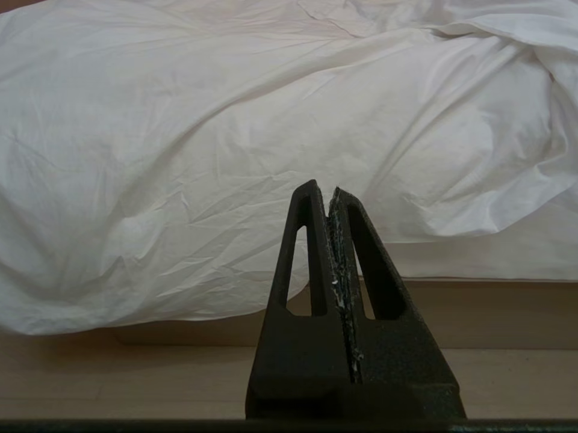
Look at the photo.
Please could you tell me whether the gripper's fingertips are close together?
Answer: Yes, they are.
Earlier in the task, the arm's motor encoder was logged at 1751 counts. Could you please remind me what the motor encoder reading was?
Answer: The motor encoder reading was 1751 counts.
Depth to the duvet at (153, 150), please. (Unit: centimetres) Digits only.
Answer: 47.2
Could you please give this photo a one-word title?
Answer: Bedding
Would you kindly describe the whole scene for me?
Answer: A rumpled white cloth, which looks like bedding, is spread across most of the view and hangs over an edge. Below it is a plain beige-brown surface. A dark gripper with two tapered, slotted fingers points into the scene from the bottom.
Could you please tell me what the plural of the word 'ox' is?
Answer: Oxen
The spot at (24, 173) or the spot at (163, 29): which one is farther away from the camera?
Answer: spot at (163, 29)
